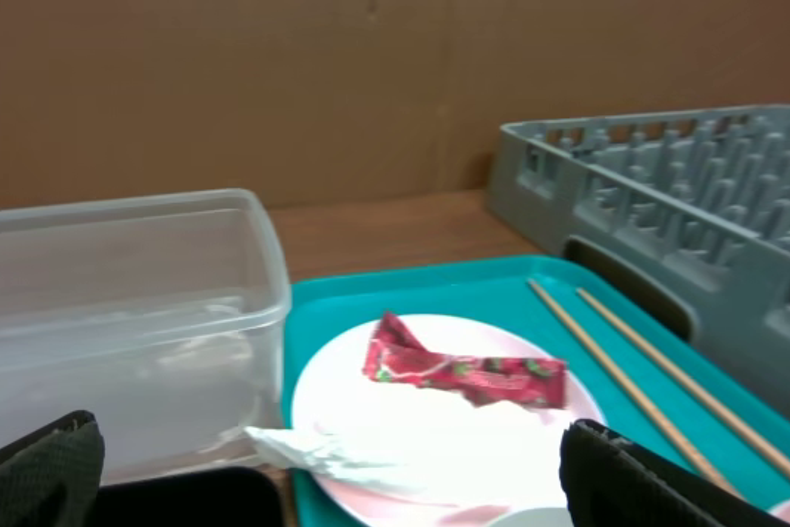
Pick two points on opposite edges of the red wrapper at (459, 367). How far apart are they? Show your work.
Actual size ≈ 13.0 cm
Opposite edges: (371, 343), (565, 397)
Apparent size = √((565 - 371)² + (397 - 343)²) = 201 px
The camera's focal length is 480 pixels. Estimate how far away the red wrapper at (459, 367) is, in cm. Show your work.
Depth = focal length × actual size / apparent size = 480 × 13.0 / 201 = 31.0 cm
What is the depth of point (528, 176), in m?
0.54
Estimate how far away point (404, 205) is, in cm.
63.6
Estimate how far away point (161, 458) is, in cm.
27.5
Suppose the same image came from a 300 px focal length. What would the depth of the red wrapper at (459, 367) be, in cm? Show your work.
Depth = focal length × actual size / apparent size = 300 × 13.0 / 201 = 19.4 cm
